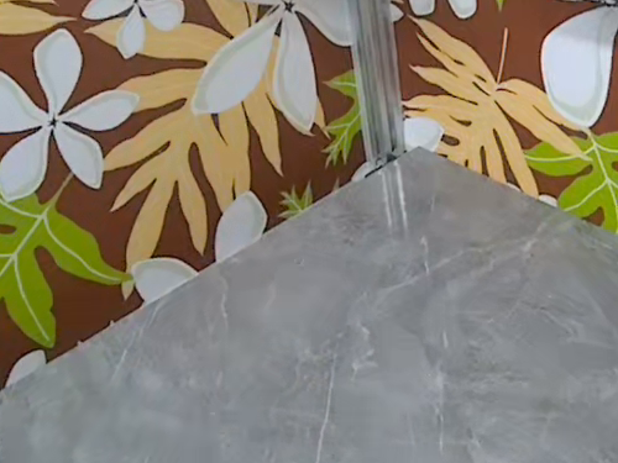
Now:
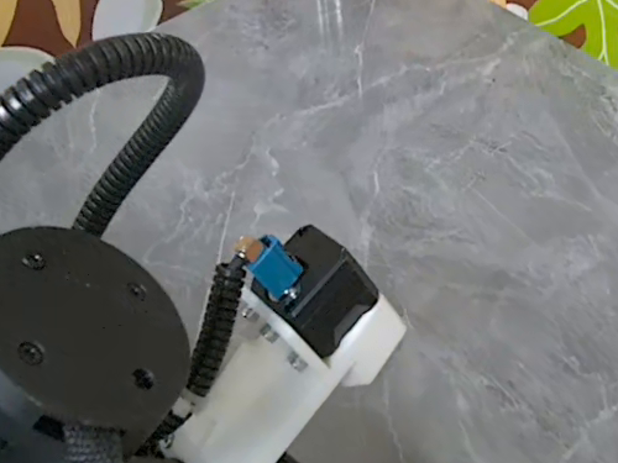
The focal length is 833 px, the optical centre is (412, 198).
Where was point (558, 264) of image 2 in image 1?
[590, 392]
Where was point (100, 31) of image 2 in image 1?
[216, 241]
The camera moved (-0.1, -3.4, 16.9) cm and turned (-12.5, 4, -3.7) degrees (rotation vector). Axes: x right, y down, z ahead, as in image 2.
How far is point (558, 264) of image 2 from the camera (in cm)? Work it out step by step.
Match in image 1: (590, 392)
Lens distortion: small, but non-square pixels can throw off triangulation
Depth ≈ 51.5 cm
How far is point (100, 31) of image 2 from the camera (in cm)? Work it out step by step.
Match in image 1: (216, 241)
Lens distortion: small, but non-square pixels can throw off triangulation
Depth ≈ 72.2 cm
